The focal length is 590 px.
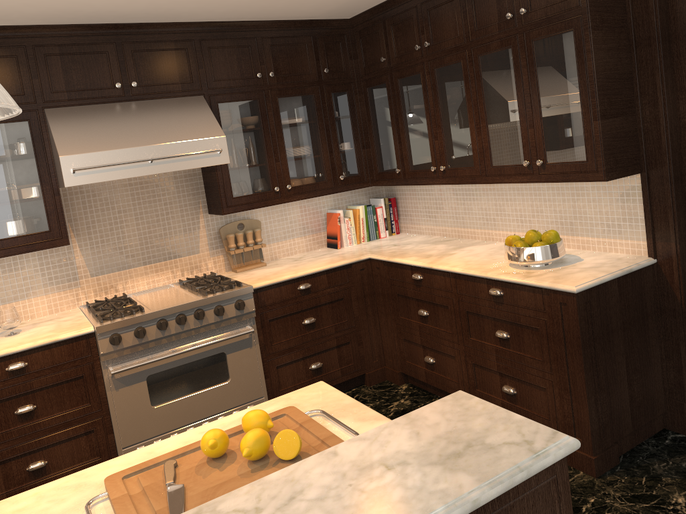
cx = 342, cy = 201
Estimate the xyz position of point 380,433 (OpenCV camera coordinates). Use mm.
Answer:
(77, 479, 1219)

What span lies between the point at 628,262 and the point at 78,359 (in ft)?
9.50

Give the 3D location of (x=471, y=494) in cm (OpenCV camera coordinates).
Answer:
(21, 49, 98)

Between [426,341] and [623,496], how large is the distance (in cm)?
140

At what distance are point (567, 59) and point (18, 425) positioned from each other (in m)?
3.32

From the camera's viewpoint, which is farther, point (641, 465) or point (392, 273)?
point (392, 273)

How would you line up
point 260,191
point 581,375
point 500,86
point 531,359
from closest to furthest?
point 581,375 → point 531,359 → point 500,86 → point 260,191

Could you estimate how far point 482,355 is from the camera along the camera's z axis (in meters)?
3.30

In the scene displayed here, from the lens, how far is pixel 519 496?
105 centimetres

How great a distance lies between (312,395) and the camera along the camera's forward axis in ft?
6.22

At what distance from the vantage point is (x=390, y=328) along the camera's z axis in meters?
4.05

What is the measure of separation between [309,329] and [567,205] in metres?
1.79

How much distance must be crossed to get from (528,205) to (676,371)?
1.18 m

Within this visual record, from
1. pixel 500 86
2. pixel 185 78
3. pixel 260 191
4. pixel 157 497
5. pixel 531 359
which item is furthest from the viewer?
pixel 260 191

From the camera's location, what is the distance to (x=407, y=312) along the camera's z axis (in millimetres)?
3867

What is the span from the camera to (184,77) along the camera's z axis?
3762 mm

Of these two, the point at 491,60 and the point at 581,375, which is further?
the point at 491,60

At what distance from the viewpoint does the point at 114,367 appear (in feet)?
10.7

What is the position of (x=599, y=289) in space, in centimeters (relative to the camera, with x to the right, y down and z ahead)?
(120, 41, 276)

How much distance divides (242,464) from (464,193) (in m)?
2.90

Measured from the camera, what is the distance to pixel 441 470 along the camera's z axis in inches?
41.5

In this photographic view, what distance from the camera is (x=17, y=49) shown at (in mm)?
3276
